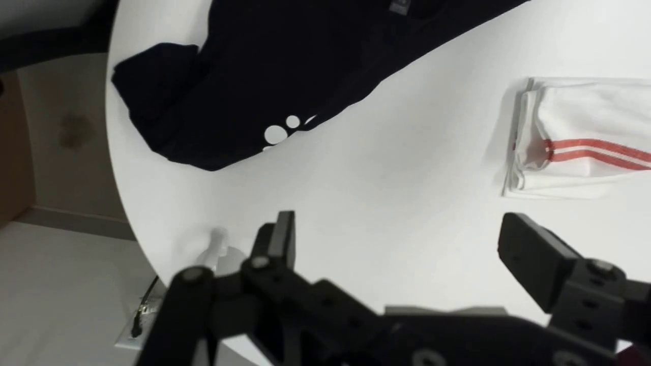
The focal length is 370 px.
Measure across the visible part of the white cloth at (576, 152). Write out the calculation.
Real size ≈ 15.8 cm
Edges: (576, 78), (576, 197)
Size in pixels = 197 - 78 = 119 px
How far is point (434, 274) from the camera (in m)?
0.556
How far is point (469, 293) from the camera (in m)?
0.569
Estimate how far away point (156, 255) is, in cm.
54.8
